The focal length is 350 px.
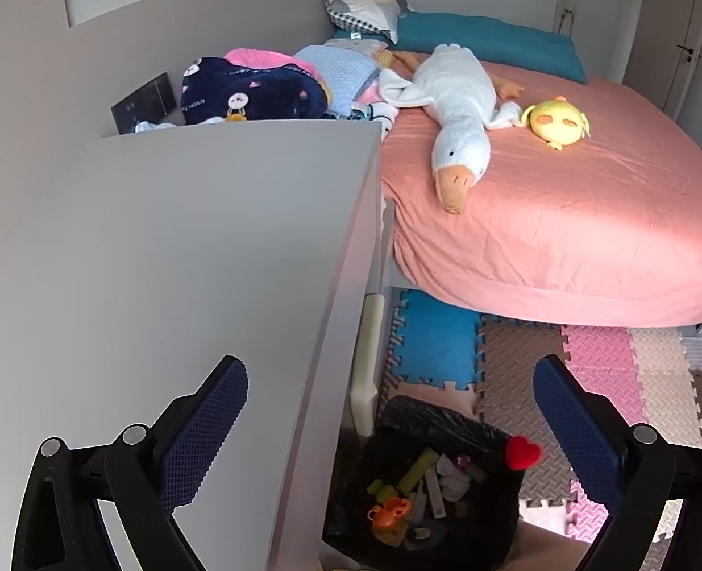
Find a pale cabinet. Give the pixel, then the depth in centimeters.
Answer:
(181, 277), 24.5 centimeters

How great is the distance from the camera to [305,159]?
337mm

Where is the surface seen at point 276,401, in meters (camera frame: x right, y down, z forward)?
(-0.042, 0.064, 0.184)

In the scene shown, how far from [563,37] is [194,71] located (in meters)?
2.045

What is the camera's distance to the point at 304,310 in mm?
222

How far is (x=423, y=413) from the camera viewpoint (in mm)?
701

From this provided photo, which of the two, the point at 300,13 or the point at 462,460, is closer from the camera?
the point at 462,460

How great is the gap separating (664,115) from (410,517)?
7.435 feet

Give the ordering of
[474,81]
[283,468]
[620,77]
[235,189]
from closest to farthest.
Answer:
1. [283,468]
2. [235,189]
3. [474,81]
4. [620,77]

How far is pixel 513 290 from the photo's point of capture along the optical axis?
3.012 feet

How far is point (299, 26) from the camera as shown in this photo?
1161 millimetres

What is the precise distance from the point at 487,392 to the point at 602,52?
13.902 ft

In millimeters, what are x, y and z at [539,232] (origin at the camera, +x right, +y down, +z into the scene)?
(459, -128, 763)

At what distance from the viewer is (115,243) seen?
0.277 m

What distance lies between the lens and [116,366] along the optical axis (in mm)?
198

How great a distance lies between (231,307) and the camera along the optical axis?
0.226 m

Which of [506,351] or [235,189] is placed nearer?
[235,189]

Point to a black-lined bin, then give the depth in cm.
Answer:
(425,482), 74.0 cm

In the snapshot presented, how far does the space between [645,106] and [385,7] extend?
1.571m
